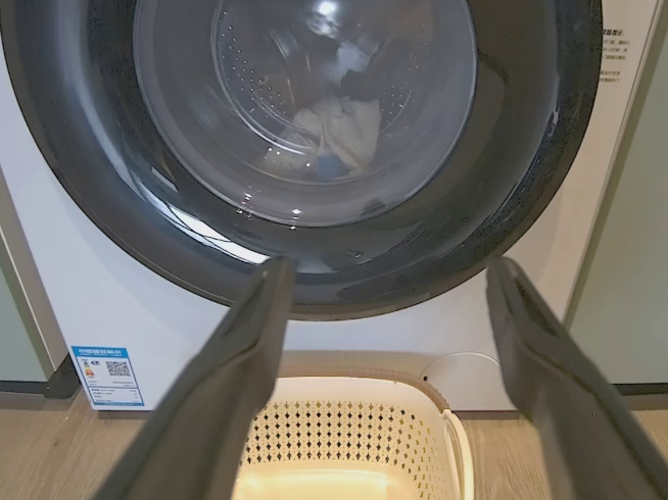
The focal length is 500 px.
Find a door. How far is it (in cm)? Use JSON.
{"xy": [545, 48], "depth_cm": 39.4}
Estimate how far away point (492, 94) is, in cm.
42.0
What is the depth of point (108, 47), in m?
0.413
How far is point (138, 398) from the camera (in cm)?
64.4
